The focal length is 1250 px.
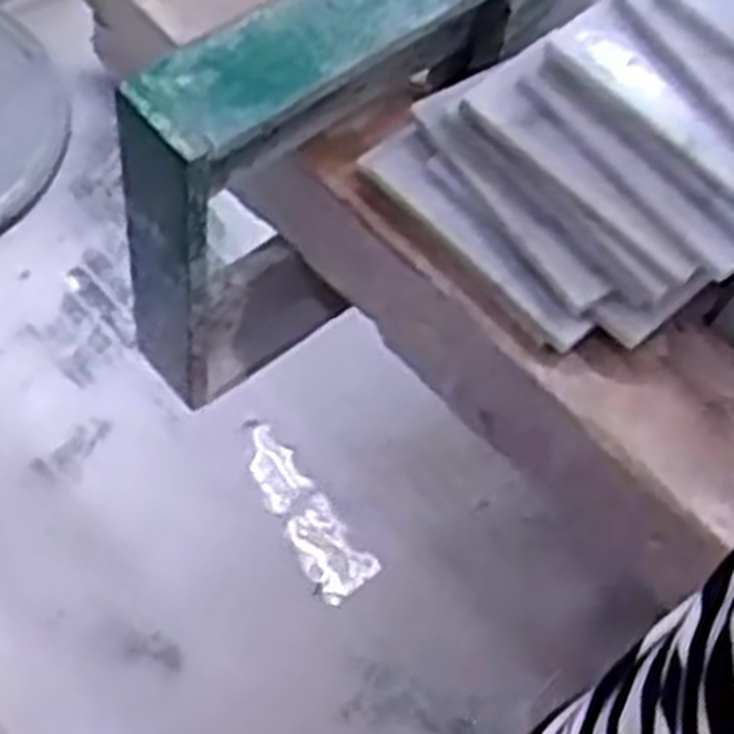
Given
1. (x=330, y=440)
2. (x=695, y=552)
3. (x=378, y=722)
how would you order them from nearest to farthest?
(x=695, y=552)
(x=378, y=722)
(x=330, y=440)

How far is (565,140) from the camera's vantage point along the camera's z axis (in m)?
0.632

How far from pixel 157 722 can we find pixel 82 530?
0.228 metres

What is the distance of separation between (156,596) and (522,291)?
0.716 meters

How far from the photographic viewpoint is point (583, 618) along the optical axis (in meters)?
1.268

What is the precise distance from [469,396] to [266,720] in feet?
1.961

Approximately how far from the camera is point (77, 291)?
1.417m

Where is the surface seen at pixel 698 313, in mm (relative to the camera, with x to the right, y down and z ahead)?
(176, -27, 687)

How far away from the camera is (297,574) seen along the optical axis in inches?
51.12

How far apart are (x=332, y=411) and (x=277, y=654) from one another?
267 millimetres

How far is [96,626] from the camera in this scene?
3.942 ft

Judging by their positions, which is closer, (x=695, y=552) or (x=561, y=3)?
(x=695, y=552)

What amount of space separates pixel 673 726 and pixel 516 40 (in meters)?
0.585

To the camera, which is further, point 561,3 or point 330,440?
point 330,440

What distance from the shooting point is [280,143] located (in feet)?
2.330

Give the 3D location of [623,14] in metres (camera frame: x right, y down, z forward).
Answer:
(0.124, -0.169, 0.643)

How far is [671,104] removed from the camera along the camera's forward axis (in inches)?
24.42

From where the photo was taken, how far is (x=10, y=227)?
143.7 cm

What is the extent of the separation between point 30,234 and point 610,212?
3.186 ft

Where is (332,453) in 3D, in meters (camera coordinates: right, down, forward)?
(-0.038, 0.094, 1.349)

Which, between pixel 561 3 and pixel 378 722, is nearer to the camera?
pixel 561 3

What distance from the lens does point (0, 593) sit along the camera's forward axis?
1203mm

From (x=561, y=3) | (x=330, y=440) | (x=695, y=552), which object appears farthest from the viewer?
(x=330, y=440)
